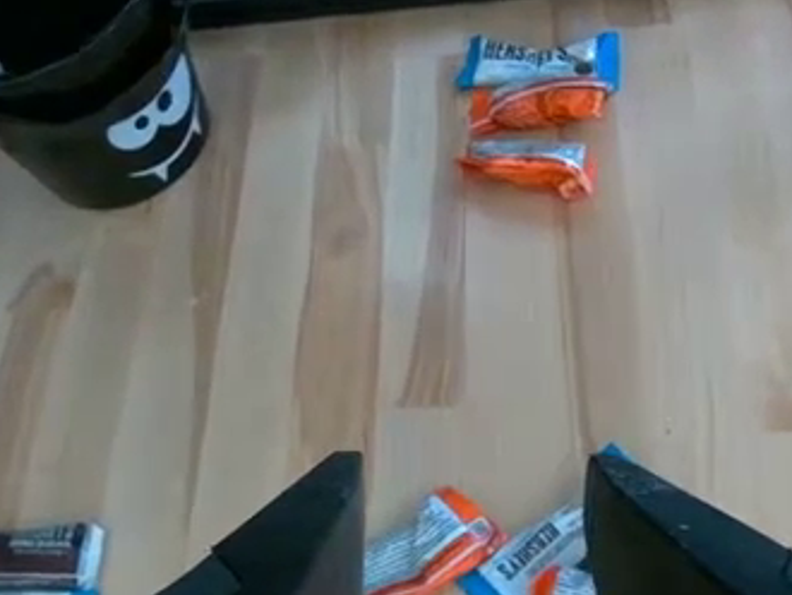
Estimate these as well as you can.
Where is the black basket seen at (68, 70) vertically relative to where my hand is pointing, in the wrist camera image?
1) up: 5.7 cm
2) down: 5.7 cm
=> 1
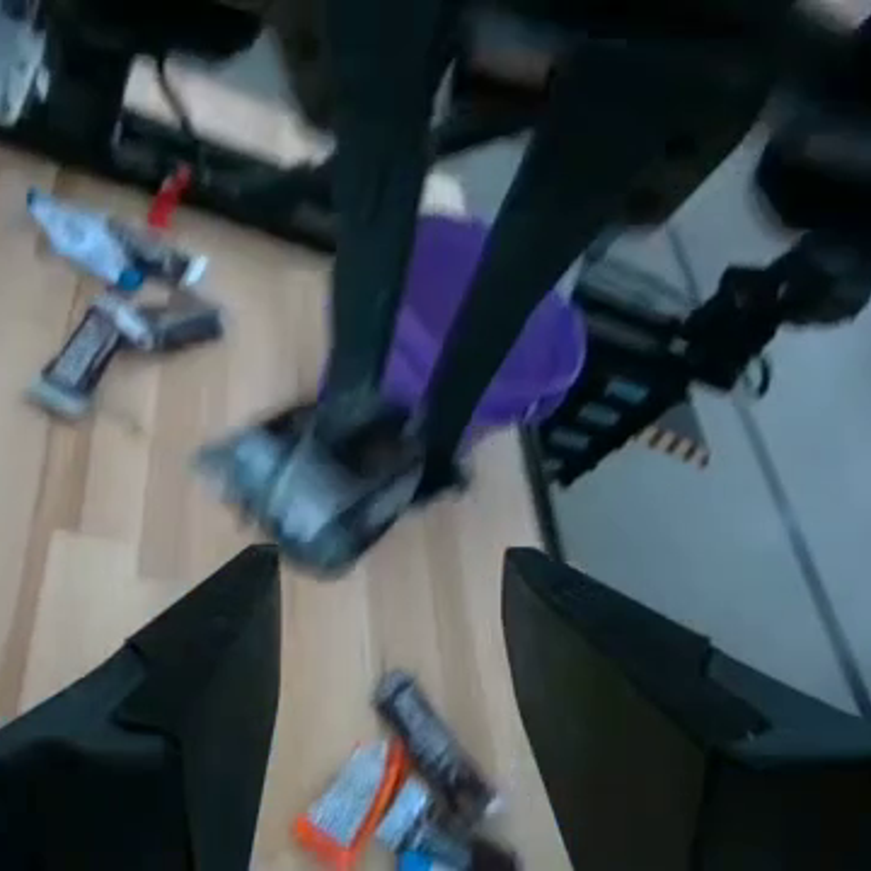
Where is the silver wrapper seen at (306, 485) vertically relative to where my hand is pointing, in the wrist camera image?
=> up: 1.5 cm
